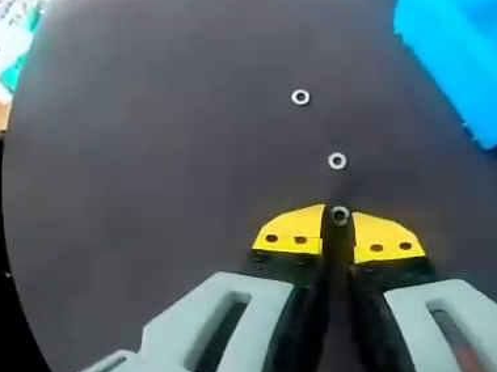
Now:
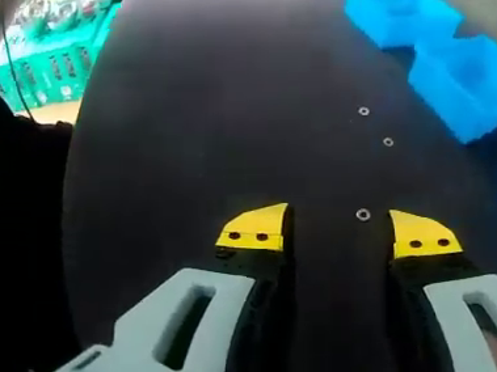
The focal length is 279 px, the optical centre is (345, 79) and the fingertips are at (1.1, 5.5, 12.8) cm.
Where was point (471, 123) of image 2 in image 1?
out of view
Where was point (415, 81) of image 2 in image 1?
[403, 29]
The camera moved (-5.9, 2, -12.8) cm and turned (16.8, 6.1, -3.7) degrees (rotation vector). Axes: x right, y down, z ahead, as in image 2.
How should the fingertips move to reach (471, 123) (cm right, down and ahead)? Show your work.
Same point in image 1: out of view, so can't triangulate
Depth by eye ≈ 25.0 cm
Right of the camera ≈ 12.3 cm
Down from the camera ≈ 4.3 cm
Offset = (right, down, depth) − fingertips = (12.3, 4.3, 25.0) − (1.1, 5.5, 12.8) = (11.2, -1.2, 12.2) cm
Is that point where the fingertips would close? no
